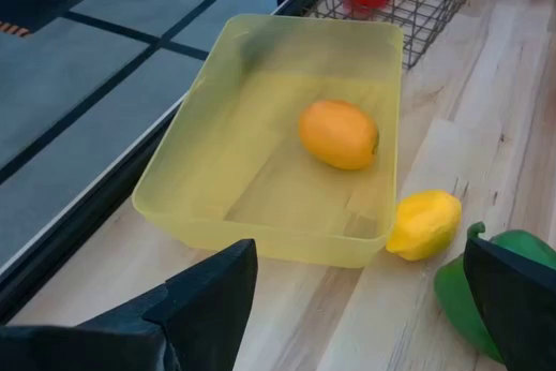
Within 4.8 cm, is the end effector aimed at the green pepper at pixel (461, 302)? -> Nope
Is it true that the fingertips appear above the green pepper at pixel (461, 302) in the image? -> Yep
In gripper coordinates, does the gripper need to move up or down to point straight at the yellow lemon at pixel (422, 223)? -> down
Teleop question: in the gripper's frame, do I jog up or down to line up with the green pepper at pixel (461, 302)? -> down
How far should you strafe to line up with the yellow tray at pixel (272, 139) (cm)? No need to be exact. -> left 7
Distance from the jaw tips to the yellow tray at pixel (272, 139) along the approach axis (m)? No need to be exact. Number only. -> 0.26
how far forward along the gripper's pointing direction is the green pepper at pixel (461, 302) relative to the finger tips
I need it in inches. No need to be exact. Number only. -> 3
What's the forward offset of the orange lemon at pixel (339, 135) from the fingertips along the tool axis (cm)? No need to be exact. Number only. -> 20
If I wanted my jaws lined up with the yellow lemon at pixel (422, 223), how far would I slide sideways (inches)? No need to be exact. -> right 2
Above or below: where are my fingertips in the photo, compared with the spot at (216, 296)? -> Above
